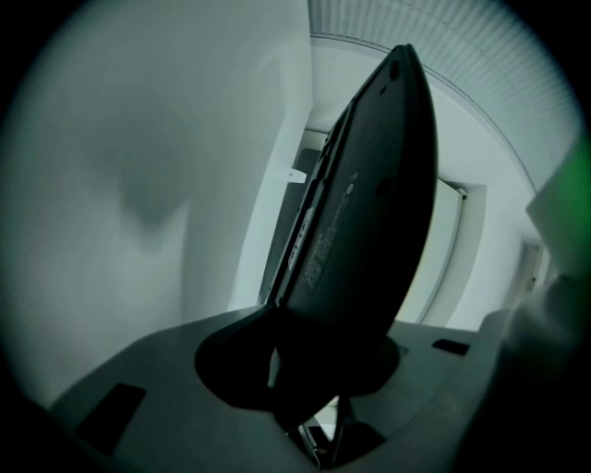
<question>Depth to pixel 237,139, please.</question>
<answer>~0.158m</answer>
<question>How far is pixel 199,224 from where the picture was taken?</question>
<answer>~0.148m</answer>
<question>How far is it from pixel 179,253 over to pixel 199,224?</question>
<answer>~0.041m</answer>
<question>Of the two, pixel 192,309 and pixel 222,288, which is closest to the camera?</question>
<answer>Pixel 192,309</answer>
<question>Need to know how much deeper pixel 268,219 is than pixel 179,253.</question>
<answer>~0.256m</answer>
